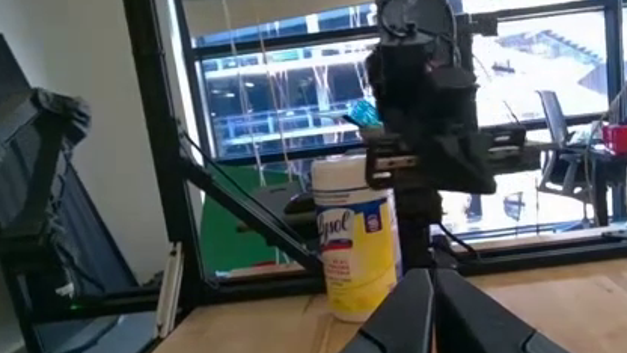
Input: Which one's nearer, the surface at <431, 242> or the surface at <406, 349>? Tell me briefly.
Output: Closer: the surface at <406, 349>
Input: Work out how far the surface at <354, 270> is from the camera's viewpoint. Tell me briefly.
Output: 61.8cm.
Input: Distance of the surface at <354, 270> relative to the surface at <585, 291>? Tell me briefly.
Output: It comes to 31.0cm.
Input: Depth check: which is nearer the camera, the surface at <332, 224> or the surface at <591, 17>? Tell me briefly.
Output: Closer: the surface at <332, 224>
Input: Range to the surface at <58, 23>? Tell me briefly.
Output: It's roughly 301.7cm from the lens.
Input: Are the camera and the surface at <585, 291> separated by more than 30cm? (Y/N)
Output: Y.
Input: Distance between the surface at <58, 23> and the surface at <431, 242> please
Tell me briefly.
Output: Roughly 290.8cm in a straight line.
